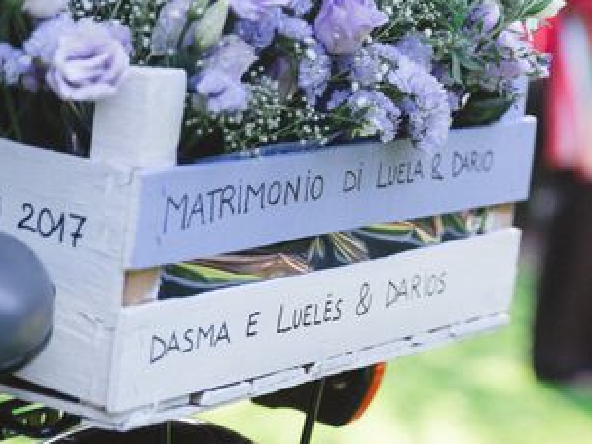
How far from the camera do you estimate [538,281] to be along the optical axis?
509cm

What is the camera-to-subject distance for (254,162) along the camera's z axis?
1.49 meters

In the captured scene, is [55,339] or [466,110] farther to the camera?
[466,110]

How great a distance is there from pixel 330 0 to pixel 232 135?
0.63 ft

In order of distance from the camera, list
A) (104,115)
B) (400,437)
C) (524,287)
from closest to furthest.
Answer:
1. (104,115)
2. (400,437)
3. (524,287)

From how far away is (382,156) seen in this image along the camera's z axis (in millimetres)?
1646

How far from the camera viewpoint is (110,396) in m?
1.39

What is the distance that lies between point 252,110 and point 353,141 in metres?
0.19

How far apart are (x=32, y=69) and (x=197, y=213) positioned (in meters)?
0.22

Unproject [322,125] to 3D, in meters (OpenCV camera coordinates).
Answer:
(0.03, -0.11, 1.57)

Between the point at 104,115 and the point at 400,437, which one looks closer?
the point at 104,115

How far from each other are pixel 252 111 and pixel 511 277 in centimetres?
57

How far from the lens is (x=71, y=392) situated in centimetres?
142

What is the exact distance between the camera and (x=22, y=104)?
150cm

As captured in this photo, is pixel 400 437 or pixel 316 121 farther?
pixel 400 437

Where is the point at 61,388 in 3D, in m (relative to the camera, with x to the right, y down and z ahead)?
(-0.24, 0.17, 1.43)

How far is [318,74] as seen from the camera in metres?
1.50

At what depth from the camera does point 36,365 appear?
1453 millimetres

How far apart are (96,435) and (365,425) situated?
2.95 metres

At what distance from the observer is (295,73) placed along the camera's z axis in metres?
1.53

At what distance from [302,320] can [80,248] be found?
295mm

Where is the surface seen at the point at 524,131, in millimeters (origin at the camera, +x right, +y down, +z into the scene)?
(314, -124, 1847)

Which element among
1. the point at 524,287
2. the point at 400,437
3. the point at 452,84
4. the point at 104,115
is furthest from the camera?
the point at 524,287
